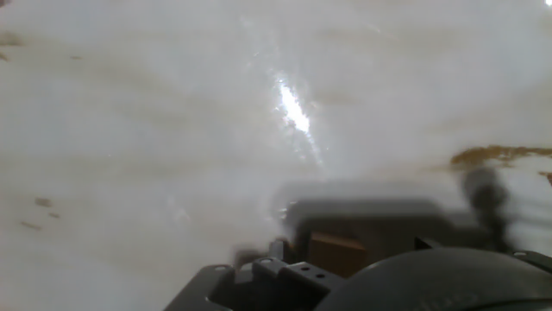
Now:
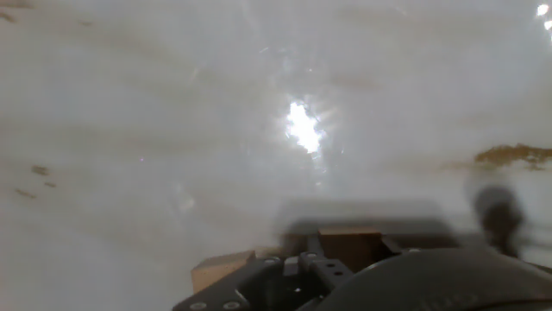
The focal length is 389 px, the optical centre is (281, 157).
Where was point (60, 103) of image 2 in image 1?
[50, 177]
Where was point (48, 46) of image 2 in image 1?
[19, 115]
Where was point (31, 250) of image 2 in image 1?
out of view
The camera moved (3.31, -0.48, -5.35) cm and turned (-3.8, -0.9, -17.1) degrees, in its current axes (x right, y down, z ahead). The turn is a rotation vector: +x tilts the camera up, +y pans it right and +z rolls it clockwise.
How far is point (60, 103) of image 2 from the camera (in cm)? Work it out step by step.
In image 1: (50, 177)
Lens distortion: small
Without the rotation = (50, 177) rotated by (3.8, 0.9, 17.1) degrees = (65, 84)
Parallax in y = 84 - 103 = -19 px
Pixels from centre = 84 - 157 = -73 px
Depth = (focal length * move down - pixels from centre * move ahead) / parallax = (389 * (-0.48) - (-73) * (-5.35)) / (-19) = (-186.72 - 390.55) / (-19) = -577.27 / (-19) = 30.4 cm
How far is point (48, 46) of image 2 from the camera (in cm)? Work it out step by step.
In image 1: (19, 115)
Lens distortion: small
Without the rotation = (19, 115) rotated by (3.8, 0.9, 17.1) degrees = (51, 15)
Parallax in y = 15 - 46 = -31 px
Pixels from centre = 15 - 157 = -142 px
Depth = (focal length * move down - pixels from centre * move ahead) / parallax = (389 * (-0.48) - (-142) * (-5.35)) / (-31) = (-186.72 - 759.7) / (-31) = -946.42 / (-31) = 30.5 cm
